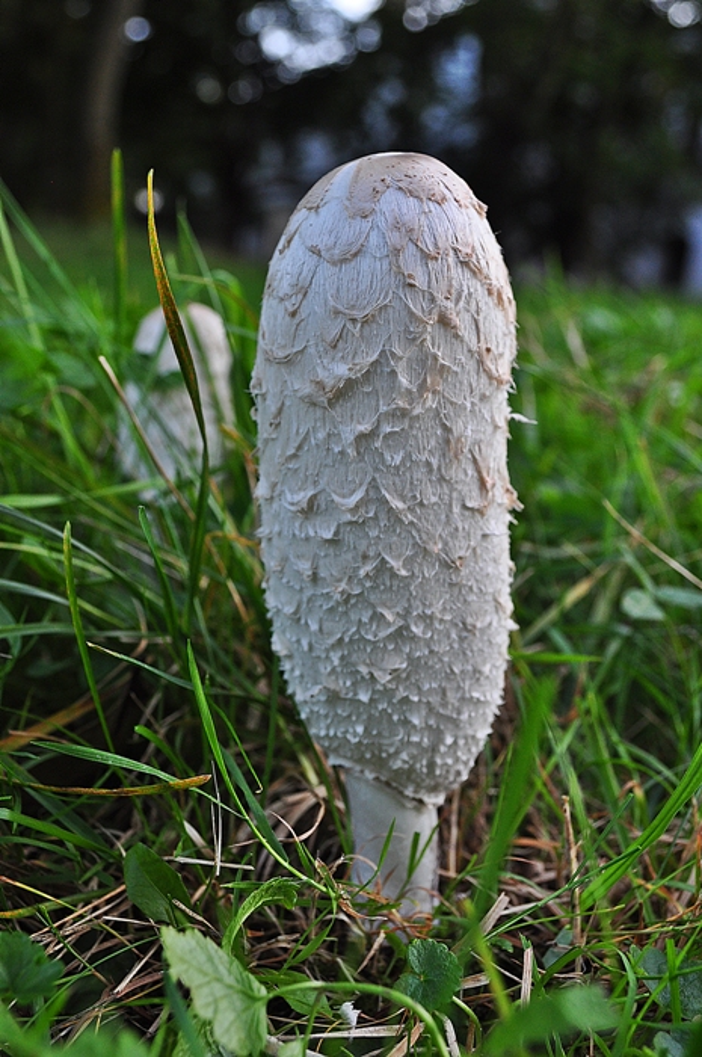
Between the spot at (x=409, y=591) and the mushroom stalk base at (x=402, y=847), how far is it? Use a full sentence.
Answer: The distance of the mushroom stalk base at (x=402, y=847) from the spot at (x=409, y=591) is about 7.6 cm.
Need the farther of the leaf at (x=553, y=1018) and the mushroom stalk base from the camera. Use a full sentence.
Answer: Checking the leaf at (x=553, y=1018) against the mushroom stalk base, the farther from the camera turns out to be the mushroom stalk base.
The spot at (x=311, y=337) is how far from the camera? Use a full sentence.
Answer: The distance from the camera to the spot at (x=311, y=337) is 24.0 cm.
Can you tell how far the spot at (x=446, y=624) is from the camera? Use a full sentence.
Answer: The estimated depth of the spot at (x=446, y=624) from the camera is 25.8 cm.
